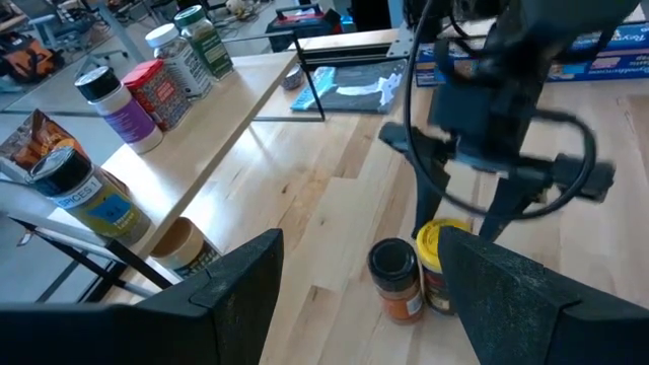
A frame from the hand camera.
Would it be wrong to say the gripper is to the right of the black lid near [392, 267] in the wrist camera image?
[1] no
[2] yes
=> 2
Which side of the dark lid near [97, 82] do I put my fingers on to slide it farther from the gripper, left or right, in the camera view?
[1] left
[2] right
=> 2
If the wrist rolled 180 degrees so the camera is upside down, would the black lid near [392, 267] show up to the left or right of the dark lid near [97, 82]?
[1] right
[2] left
=> 2
